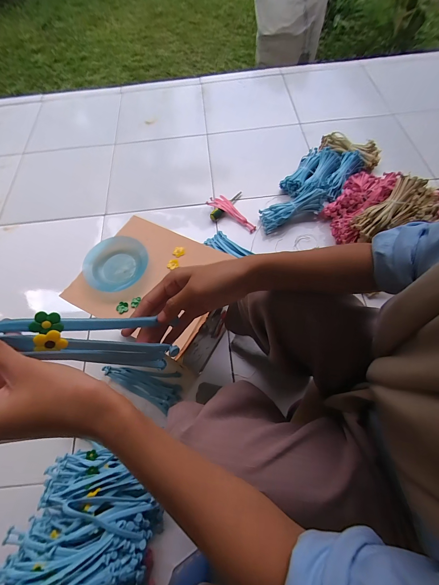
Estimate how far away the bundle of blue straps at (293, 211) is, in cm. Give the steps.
Endpoints: (261, 223), (327, 196)
Physical size: about 23.5 cm
Apparent size = sqrt((327 - 261)^2 + (223 - 196)^2) = 71 px
Focal length: about 260 px
Distance = focal length * physical size / apparent size = 260 * 23.5 / 71 = 86.1 cm
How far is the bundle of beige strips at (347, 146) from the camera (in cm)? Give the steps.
Endpoints: (323, 135), (379, 160)
Physical size: about 22.6 cm
Apparent size = sqrt((379 - 323)^2 + (160 - 135)^2) = 61 px
Distance = focal length * physical size / apparent size = 260 * 22.6 / 61 = 96.3 cm
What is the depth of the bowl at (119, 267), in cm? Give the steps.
Endpoints: (82, 263), (148, 263)
Physical size: about 13.5 cm
Apparent size = 148 - 82 = 66 px
Distance = focal length * physical size / apparent size = 260 * 13.5 / 66 = 53.2 cm
